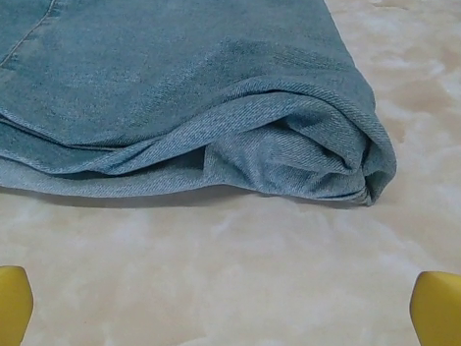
In the approach direction, what's the distance between the fingertips and the trousers at column 156, row 56?
[A] 11.5 cm
[B] 32.8 cm
[C] 19.4 cm
Answer:
[C]
how do i move the hand so it points straight at the trousers at column 156, row 56, left/right and up/down
[A] right 4.4 cm; up 1.2 cm
[B] left 4.4 cm; up 1.2 cm
Answer:
[B]
